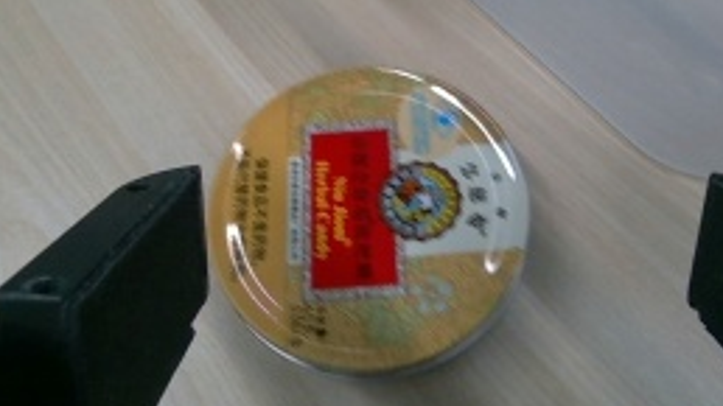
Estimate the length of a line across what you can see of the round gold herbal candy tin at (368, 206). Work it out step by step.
Actual span ~ 6.9 cm
Endpoints: (368, 68), (368, 373)
Span in the image = 373 - 68 = 305 px
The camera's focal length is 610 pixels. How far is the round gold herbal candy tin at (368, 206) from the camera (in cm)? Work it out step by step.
Depth = focal length * actual span / span in the image = 610 * 6.9 / 305 = 13.8 cm
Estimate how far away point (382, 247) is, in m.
0.128
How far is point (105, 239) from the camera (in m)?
0.072
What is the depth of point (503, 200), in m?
0.132
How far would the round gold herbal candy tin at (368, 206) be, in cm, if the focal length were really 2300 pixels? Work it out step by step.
Depth = focal length * actual span / span in the image = 2300 * 6.9 / 305 = 52.0 cm
